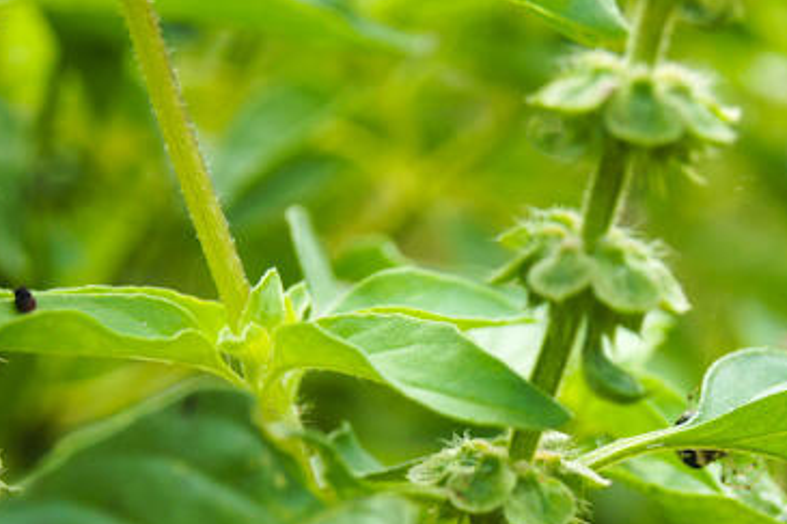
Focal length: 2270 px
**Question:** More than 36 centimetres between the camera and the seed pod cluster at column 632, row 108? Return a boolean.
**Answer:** false

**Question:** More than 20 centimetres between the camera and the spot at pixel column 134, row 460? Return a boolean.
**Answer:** false

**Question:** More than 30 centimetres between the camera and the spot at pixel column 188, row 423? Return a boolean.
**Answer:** false

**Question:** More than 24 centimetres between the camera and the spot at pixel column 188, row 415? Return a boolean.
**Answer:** false

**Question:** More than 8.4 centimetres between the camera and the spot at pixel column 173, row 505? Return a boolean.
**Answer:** true

